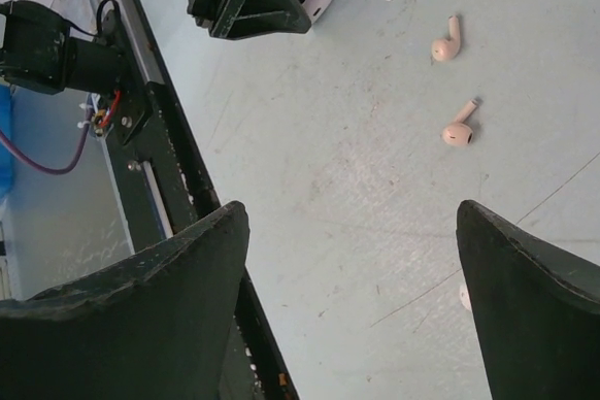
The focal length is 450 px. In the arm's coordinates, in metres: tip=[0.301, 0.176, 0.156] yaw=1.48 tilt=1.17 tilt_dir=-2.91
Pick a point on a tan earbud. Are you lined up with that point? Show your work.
Tan earbud: at (456, 133)
Going straight down, the gripper lands at: (500, 218)
Error right in the image ≈ -0.020 m
Error up in the image ≈ 0.053 m
Image right, in the arm's axes = (cos(yaw), sin(yaw)) = (cos(1.48), sin(1.48)) = (0.091, 0.996)
Image up, in the arm's axes = (-sin(yaw), cos(yaw)) = (-0.996, 0.091)
Move = error right × image right + error up × image up = -0.020 × (0.091, 0.996) + 0.053 × (-0.996, 0.091) = (-0.055, -0.015) m
Target = tip + move = (0.301, 0.176) + (-0.055, -0.015) = (0.246, 0.161) m
Distance to move = √((-0.055)² + (-0.015)²) = 0.057 m
Lined up (within 0.02 m)? 0.057 ≥ 0.02, so no
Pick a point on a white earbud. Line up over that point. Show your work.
White earbud: at (446, 46)
Going straight down, the gripper lands at: (500, 218)
Error right in the image ≈ -0.023 m
Error up in the image ≈ 0.111 m
Image right, in the arm's axes = (cos(yaw), sin(yaw)) = (cos(1.48), sin(1.48)) = (0.091, 0.996)
Image up, in the arm's axes = (-sin(yaw), cos(yaw)) = (-0.996, 0.091)
Move = error right × image right + error up × image up = -0.023 × (0.091, 0.996) + 0.111 × (-0.996, 0.091) = (-0.113, -0.013) m
Target = tip + move = (0.301, 0.176) + (-0.113, -0.013) = (0.188, 0.163) m
Distance to move = √((-0.113)² + (-0.013)²) = 0.114 m
Already lined up (within 0.02 m)? 0.114 ≥ 0.02, so no
